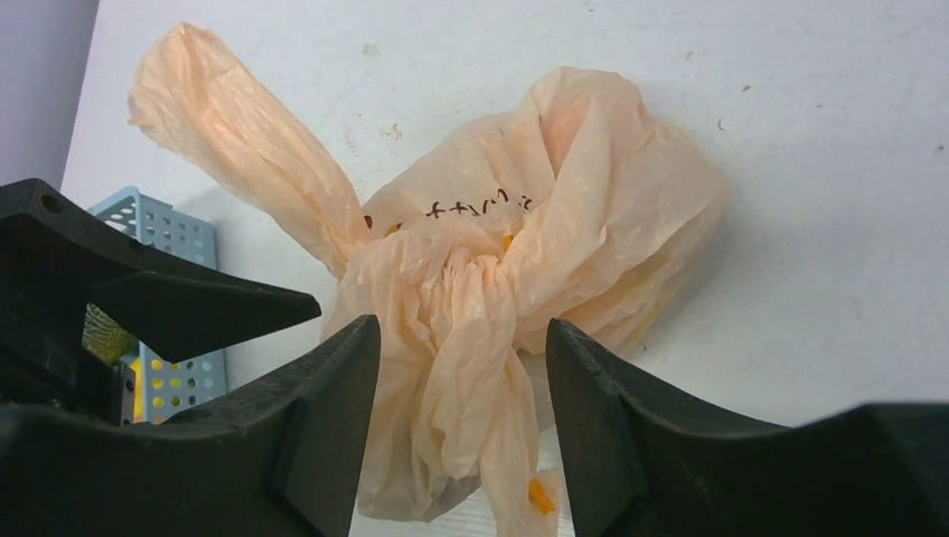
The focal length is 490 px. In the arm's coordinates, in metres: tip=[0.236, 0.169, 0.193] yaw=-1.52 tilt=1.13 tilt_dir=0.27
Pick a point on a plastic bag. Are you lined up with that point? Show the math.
Plastic bag: at (545, 223)
Going straight down, the gripper lands at: (585, 352)
Offset right in the image ≈ 0.009 m (measured parallel to the ground, though from here the point appears left of the landing spot)
Offset up in the image ≈ 0.052 m
Image right, in the arm's axes = (cos(yaw), sin(yaw)) = (cos(-1.52), sin(-1.52)) = (0.051, -0.999)
Image up, in the arm's axes = (-sin(yaw), cos(yaw)) = (0.999, 0.051)
Move = offset right * image right + offset up * image up = 0.009 * (0.051, -0.999) + 0.052 * (0.999, 0.051) = (0.052, -0.006) m
New position = tip + move = (0.236, 0.169) + (0.052, -0.006) = (0.288, 0.163) m
Length of the move = sqrt(0.052^2 + (-0.006)^2) = 0.052 m
Lined up (within 0.02 m)? 0.052 >= 0.02, so no
